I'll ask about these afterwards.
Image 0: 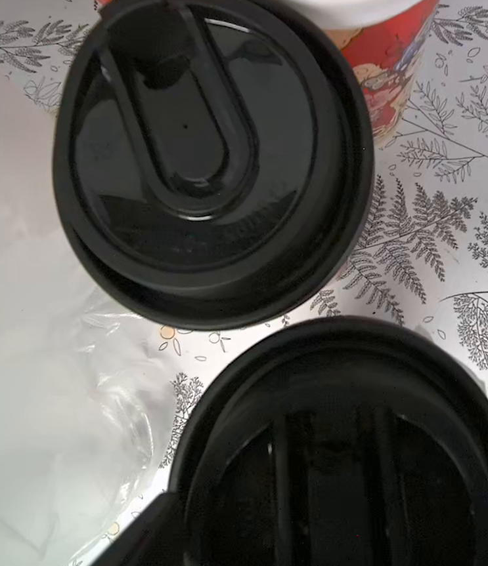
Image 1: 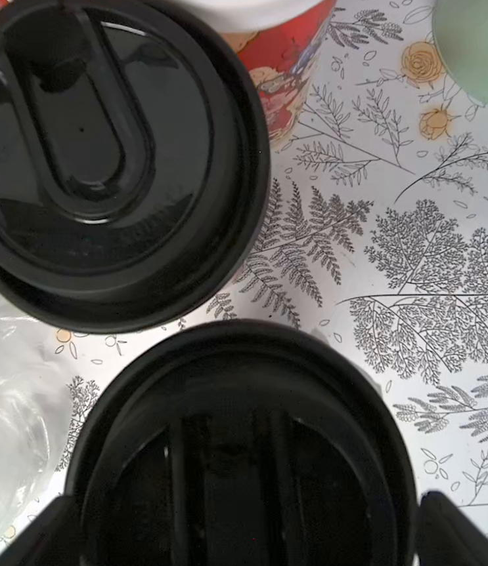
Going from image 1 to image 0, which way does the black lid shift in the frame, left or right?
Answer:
right
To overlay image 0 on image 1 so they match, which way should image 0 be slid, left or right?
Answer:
left
